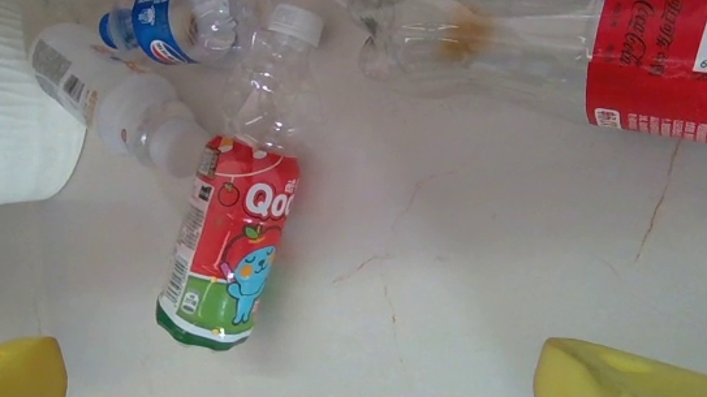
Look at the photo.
Would getting the long red-labelled bottle seen at <660, 31> to the red-and-green Qoo bottle seen at <228, 253> involve moving it closer to the camera or farther from the camera?
Answer:
Farther
Is the red-and-green Qoo bottle seen at <228, 253> down or up from the long red-labelled bottle seen at <660, 31> as it appears in the image?
Answer:
Down
Determine whether the gripper lies to the right or left of the long red-labelled bottle seen at <660, 31> in image coordinates.
Answer:
Left
From the camera's perspective, does the red-and-green Qoo bottle seen at <228, 253> sit right or left of the hand?
Answer:
Left
